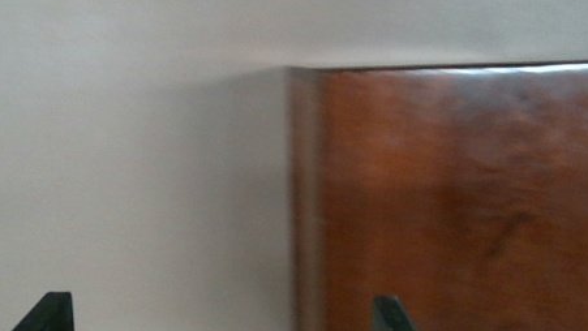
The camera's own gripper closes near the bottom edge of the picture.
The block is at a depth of 38.1 centimetres.
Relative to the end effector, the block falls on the right.
